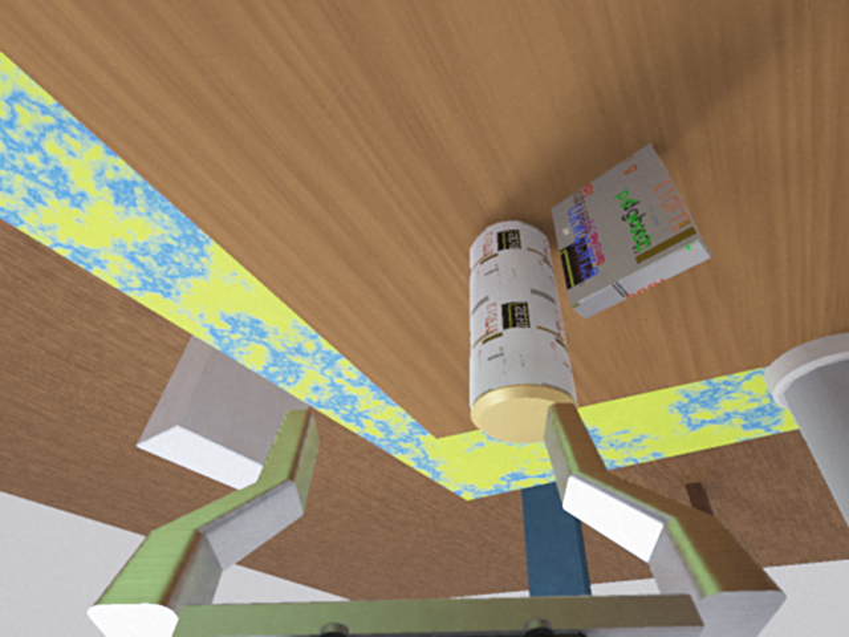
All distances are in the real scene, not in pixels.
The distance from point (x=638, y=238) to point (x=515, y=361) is 9 cm.
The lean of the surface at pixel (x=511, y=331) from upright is 0°.
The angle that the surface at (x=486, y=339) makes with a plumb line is 0°.
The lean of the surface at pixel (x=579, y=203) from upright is 0°.
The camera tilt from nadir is 48°.
